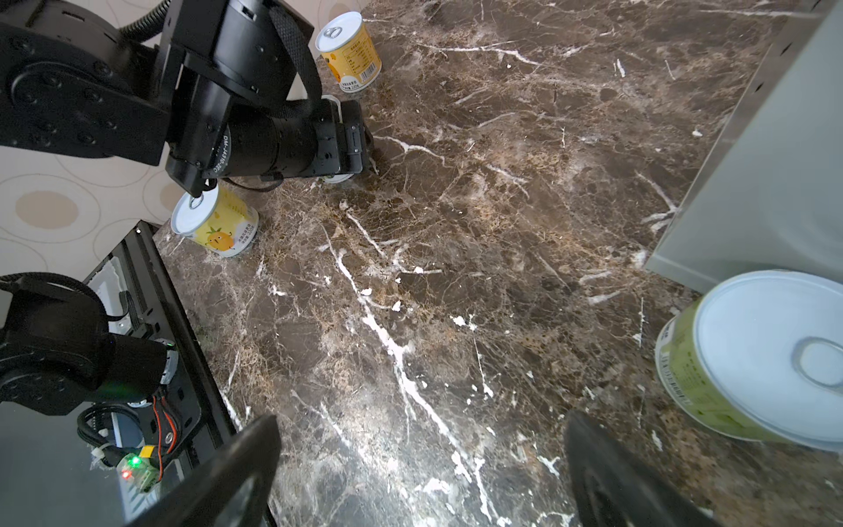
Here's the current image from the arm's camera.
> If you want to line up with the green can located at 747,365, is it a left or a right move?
To center on the green can located at 747,365, the arm must translate right.
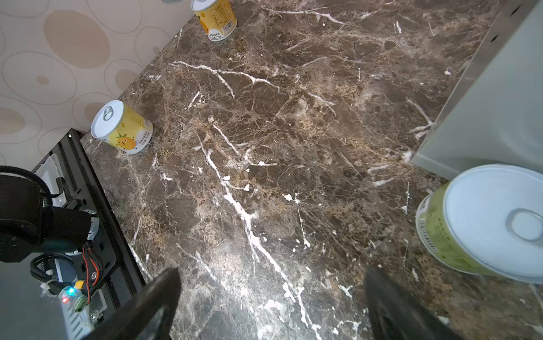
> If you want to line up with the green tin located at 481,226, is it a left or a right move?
To center on the green tin located at 481,226, the arm must translate right.
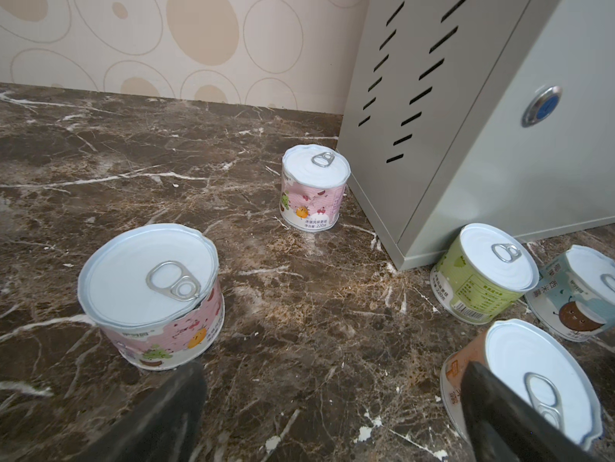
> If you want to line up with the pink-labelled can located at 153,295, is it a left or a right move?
To center on the pink-labelled can located at 153,295, the arm must translate left.
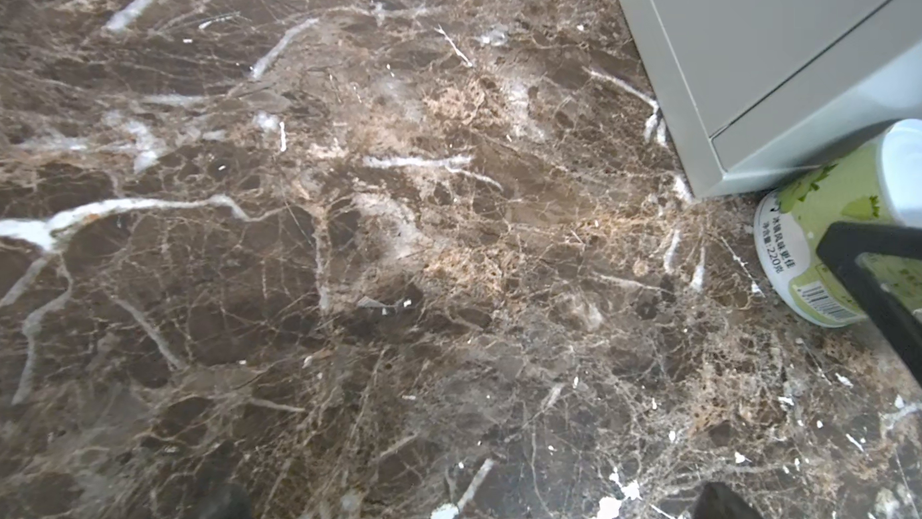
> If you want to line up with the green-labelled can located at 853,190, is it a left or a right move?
To center on the green-labelled can located at 853,190, the arm must translate right.
